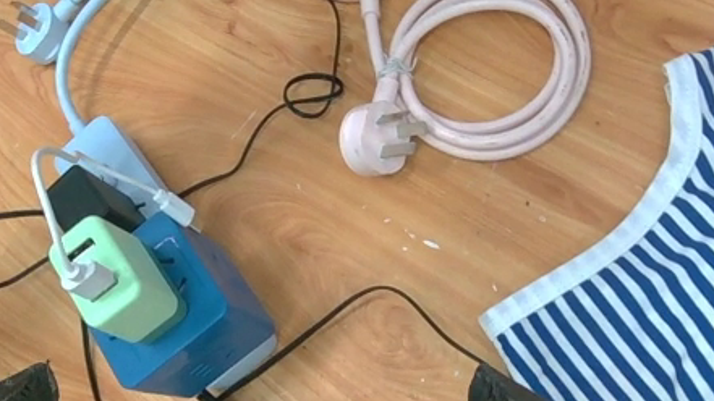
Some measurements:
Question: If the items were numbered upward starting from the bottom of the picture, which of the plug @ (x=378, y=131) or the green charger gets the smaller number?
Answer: the green charger

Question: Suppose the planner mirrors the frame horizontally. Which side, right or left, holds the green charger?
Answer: right

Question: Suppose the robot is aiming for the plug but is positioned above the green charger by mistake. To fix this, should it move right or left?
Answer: right

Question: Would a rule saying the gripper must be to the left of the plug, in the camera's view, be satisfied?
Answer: yes

